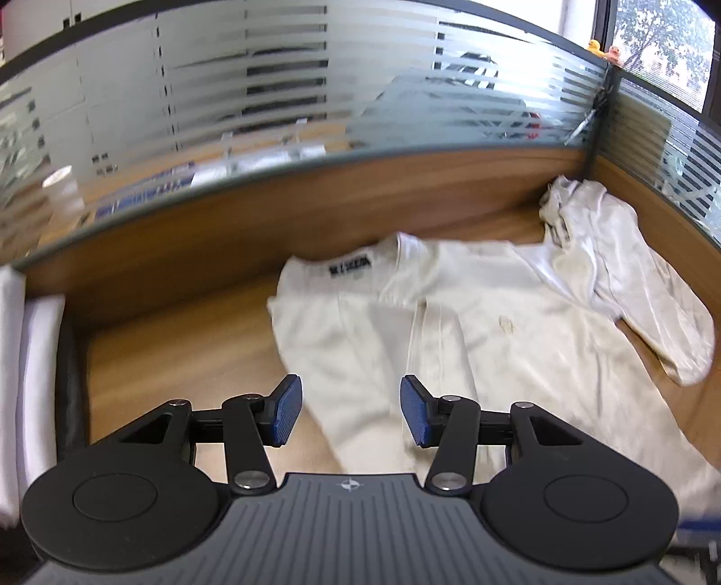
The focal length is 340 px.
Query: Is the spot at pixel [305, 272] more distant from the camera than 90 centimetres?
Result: no
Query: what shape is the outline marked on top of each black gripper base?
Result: It's a rounded oval.
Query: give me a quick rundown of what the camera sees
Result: A white long-sleeved shirt is spread loosely on a wooden surface, with a black gripper with blue-tipped fingers in the foreground. Behind it is a curved wooden edge topped by a striped frosted glass partition, with a blurry desk area and a window beyond.
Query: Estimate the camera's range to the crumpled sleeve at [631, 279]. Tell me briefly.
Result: 43.2 centimetres, roughly.
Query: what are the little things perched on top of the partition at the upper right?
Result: small toy ducks, by the look of them
